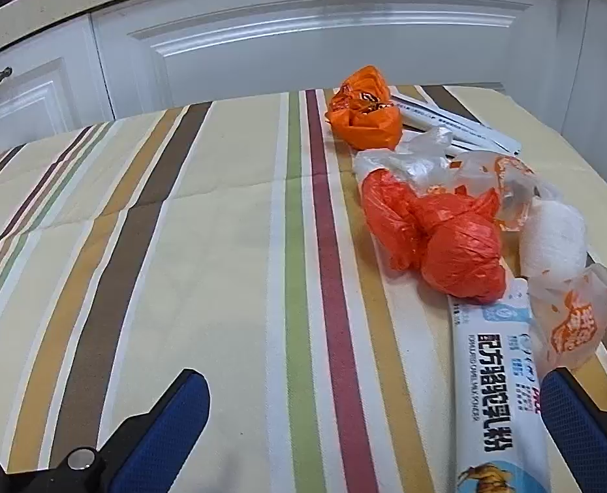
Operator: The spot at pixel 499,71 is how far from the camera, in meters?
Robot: Roughly 0.646 meters.
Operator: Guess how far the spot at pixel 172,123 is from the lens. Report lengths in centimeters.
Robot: Roughly 43.9 centimeters.
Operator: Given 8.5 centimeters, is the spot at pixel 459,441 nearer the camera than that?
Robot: No.
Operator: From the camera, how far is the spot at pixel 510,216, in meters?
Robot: Roughly 0.204 meters.
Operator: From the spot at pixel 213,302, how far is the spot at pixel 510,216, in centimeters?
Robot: Roughly 17.4 centimeters.
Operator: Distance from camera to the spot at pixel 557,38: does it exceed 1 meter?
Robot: No.
